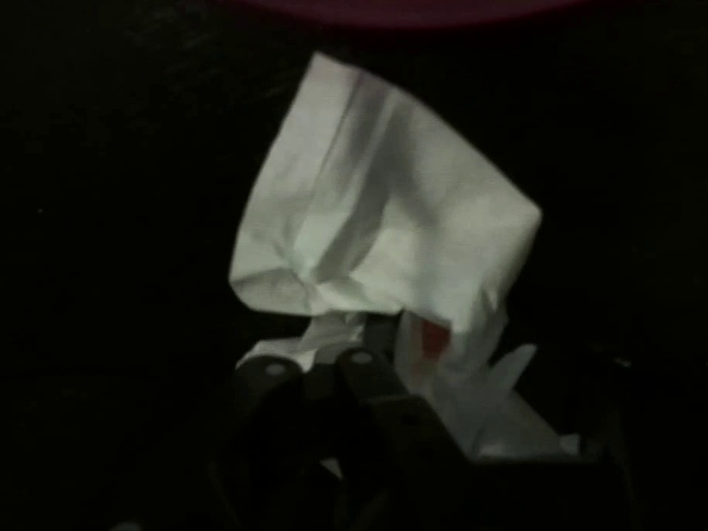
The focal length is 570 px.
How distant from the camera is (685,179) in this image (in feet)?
0.453

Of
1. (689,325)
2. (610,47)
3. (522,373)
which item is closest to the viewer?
(610,47)

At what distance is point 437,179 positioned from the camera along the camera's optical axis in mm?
132

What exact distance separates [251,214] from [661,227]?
0.103 metres

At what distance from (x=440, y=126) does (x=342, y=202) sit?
2.8cm

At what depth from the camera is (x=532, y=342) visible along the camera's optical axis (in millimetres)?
149

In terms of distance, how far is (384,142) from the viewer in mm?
127

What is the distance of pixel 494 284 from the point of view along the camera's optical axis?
5.48 inches

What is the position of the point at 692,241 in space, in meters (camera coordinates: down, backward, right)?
(-0.006, -0.149, 0.087)

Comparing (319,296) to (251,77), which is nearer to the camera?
(251,77)

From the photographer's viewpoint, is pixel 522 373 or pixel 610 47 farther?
pixel 522 373

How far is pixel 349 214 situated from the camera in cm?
13.3

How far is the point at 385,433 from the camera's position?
9.4 cm

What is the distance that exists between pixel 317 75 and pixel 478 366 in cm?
8.2

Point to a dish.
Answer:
(412, 8)

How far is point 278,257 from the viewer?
144mm

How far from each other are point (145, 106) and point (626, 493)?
12.3 cm

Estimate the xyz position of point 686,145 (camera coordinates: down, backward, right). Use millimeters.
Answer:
(-27, -132, 76)
